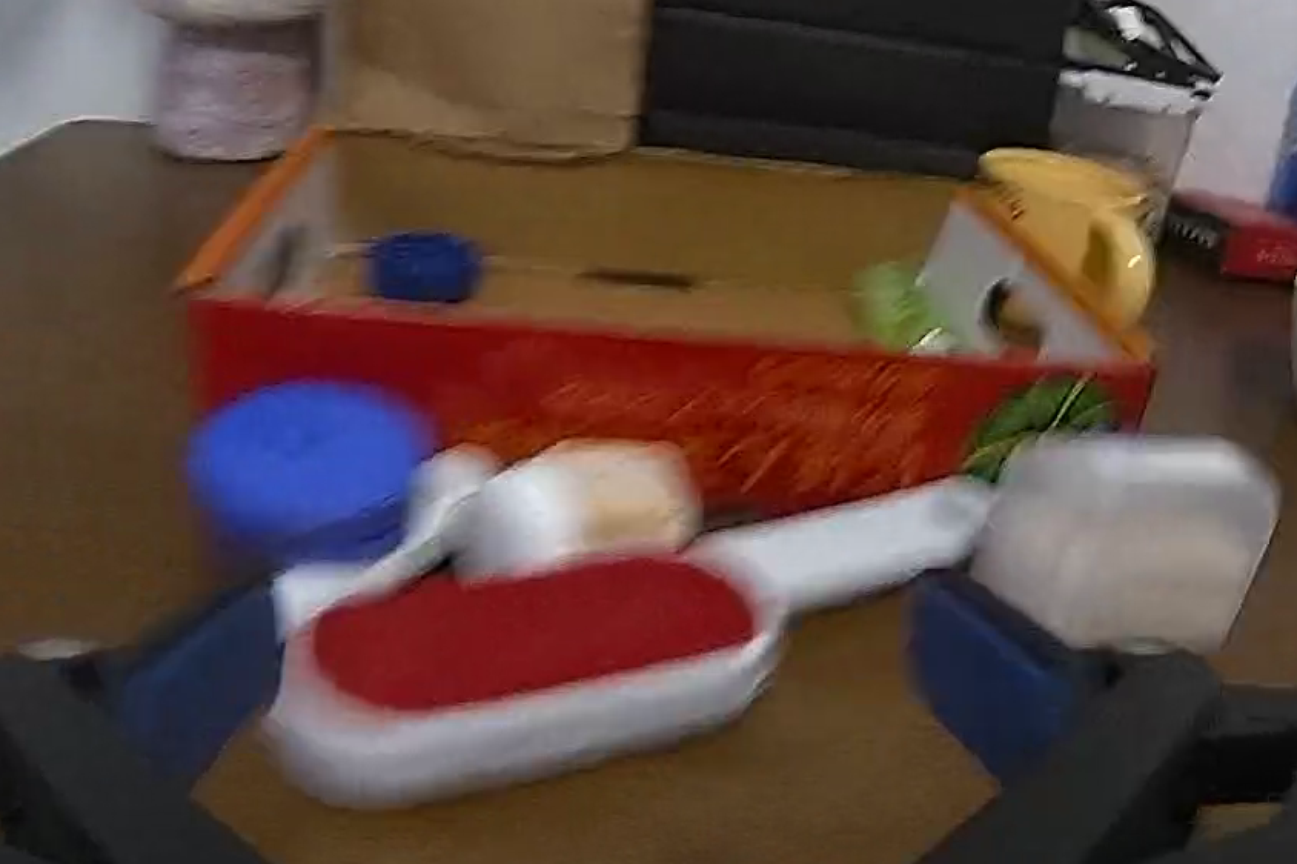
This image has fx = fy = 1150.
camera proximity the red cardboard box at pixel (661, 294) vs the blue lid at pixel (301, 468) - the blue lid
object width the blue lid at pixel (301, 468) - 6.3 cm
